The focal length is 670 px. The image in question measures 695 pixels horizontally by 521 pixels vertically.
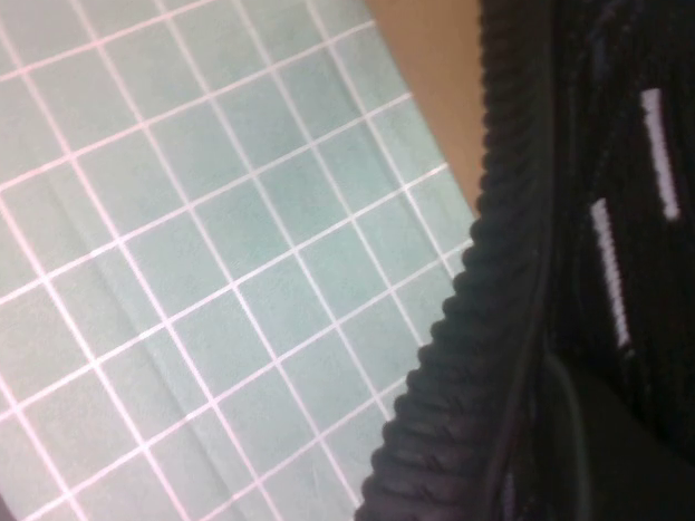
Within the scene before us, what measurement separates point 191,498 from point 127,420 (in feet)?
0.17

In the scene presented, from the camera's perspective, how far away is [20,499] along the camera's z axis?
322 mm

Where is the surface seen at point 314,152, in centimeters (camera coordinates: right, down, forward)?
(-2.0, -6.4, 39.8)

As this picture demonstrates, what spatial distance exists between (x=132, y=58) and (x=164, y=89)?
0.87 inches

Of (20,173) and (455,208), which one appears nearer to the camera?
(20,173)

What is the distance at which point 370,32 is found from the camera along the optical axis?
41.6 cm

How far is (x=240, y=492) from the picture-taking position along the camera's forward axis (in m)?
0.36

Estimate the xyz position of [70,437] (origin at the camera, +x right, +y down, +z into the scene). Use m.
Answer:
(-0.136, 0.087, 0.332)

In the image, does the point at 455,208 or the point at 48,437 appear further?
the point at 455,208

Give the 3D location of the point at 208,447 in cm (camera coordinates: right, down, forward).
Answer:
(-7.4, 9.9, 35.7)

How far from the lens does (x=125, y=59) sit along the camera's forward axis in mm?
361

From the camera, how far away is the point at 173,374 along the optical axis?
1.171 ft

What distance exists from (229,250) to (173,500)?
134mm

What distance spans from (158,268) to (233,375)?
7.0 cm

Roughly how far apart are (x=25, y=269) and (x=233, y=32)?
17.4 cm

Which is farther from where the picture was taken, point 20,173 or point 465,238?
point 465,238

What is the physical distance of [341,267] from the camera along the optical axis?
394 millimetres

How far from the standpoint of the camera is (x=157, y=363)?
355 mm

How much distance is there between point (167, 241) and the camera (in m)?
0.36

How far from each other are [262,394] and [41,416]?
0.11 m

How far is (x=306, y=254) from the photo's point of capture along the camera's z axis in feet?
1.27
